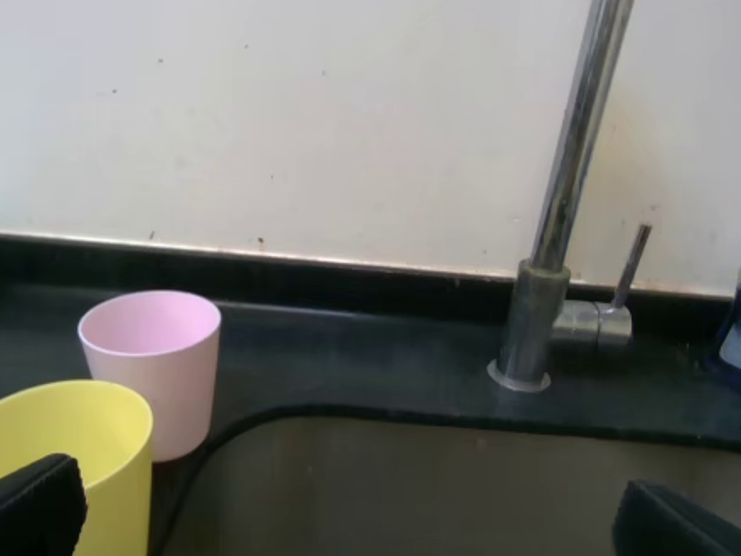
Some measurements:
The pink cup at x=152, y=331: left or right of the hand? Left
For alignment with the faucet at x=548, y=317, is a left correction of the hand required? No
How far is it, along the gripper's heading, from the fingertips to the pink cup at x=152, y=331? 212 millimetres
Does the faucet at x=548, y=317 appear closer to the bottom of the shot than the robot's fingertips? No
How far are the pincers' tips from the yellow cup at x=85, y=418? 206 millimetres
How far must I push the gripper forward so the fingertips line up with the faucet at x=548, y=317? 278 millimetres
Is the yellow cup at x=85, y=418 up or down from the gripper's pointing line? Down
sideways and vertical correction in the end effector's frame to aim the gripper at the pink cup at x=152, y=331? 124 millimetres to the left, 100 millimetres down
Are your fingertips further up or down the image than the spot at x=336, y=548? Up
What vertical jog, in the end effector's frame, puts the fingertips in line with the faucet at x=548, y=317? 126 millimetres down
